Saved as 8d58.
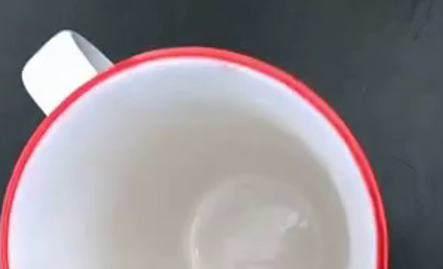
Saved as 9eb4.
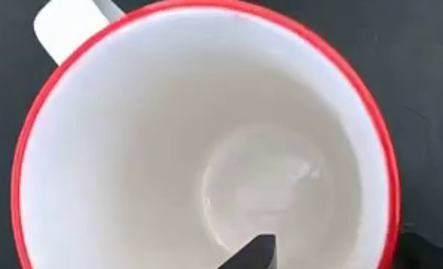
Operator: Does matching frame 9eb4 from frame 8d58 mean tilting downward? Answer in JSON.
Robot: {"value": "yes"}
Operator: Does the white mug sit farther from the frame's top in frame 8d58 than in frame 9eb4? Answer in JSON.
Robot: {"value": "yes"}
